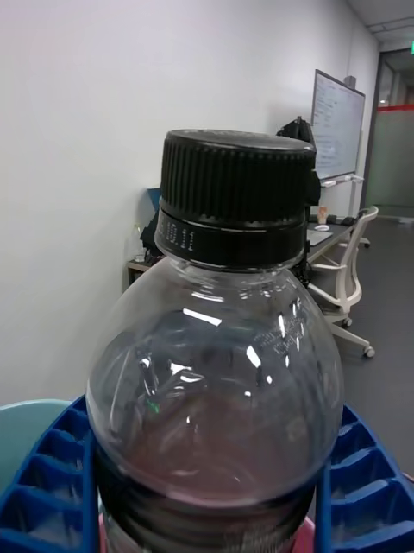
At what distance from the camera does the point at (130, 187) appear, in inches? 68.0 inches
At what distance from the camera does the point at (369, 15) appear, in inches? 160.9 inches
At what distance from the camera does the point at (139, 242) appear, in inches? 73.0 inches
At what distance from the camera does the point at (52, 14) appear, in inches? 49.9 inches
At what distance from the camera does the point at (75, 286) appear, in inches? 62.4 inches
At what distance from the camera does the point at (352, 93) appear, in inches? 137.8 inches
